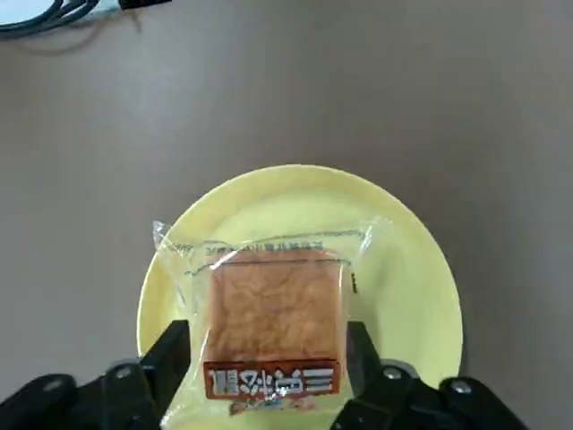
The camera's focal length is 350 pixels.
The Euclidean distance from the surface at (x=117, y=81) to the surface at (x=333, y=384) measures 24.6 centimeters.
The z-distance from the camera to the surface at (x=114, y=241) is 23.3 centimeters.
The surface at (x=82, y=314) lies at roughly 22.6 centimeters from the camera.
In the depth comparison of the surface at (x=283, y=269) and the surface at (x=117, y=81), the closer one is the surface at (x=283, y=269).
